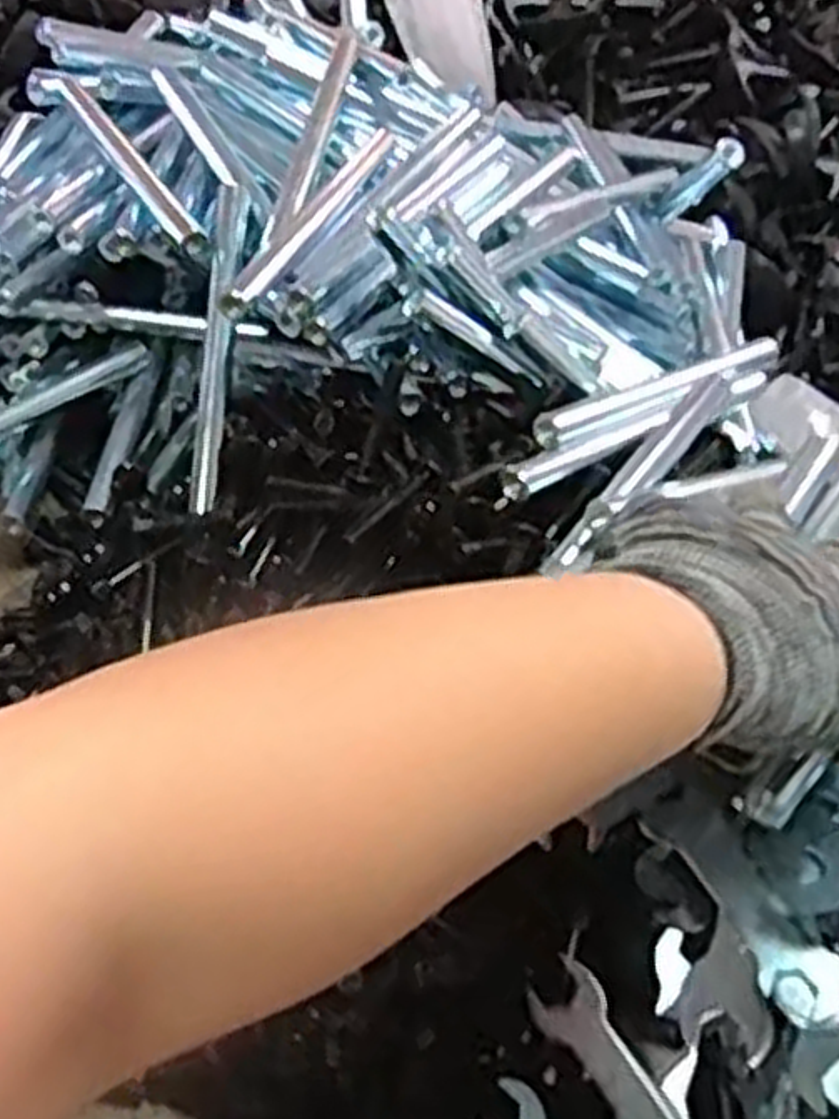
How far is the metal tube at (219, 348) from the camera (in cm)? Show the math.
Endpoints: (234, 181), (204, 517)
Real span ≈ 16.5 cm
Span in the image = √((234 - 204)² + (517 - 181)²) = 337 px
Focal length ≈ 1190 px
Depth = focal length × real span / span in the image = 1190 × 16.5 / 337 = 58.3 cm
